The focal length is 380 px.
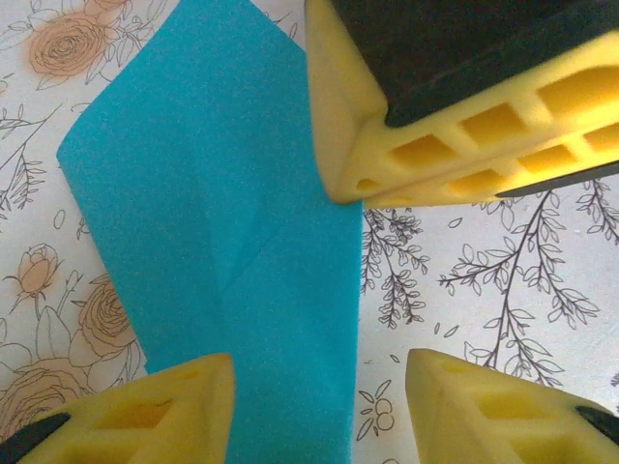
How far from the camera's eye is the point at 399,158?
2.49 inches

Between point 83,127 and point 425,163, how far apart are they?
0.158 metres

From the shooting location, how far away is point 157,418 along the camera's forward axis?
73mm

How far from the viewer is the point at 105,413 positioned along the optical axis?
0.066 metres

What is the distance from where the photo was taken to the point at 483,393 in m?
0.070

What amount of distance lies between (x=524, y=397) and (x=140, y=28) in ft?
0.706

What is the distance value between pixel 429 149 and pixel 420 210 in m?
0.076

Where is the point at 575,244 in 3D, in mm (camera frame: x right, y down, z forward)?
(88, 4, 125)

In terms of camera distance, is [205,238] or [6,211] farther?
[6,211]

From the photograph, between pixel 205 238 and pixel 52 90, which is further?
pixel 52 90

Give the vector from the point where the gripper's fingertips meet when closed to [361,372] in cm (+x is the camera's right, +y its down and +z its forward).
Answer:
(1.3, 1.0, 2.5)

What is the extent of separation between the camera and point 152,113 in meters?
0.153

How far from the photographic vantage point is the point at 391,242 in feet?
0.434

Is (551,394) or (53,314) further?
(53,314)

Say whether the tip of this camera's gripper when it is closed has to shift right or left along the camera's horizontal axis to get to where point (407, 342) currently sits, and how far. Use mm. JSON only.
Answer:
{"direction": "right", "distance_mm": 29}

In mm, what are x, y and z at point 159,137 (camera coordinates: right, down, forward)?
(-61, -38, 149)

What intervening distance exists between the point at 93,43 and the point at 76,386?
16.0cm

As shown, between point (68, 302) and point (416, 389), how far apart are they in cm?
12.6

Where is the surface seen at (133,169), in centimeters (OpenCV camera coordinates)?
(-7.1, -2.5, 14.8)

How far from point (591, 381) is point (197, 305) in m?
0.124

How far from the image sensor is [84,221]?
14.9cm

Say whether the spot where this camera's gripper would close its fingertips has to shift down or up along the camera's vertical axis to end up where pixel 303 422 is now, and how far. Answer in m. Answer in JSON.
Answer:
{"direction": "down", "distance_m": 0.020}

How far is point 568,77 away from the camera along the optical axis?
1.85 inches

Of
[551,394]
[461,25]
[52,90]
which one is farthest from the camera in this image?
[52,90]

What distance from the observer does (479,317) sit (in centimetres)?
12.0

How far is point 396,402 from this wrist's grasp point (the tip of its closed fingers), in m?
0.036

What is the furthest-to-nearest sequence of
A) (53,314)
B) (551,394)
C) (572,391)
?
1. (53,314)
2. (572,391)
3. (551,394)
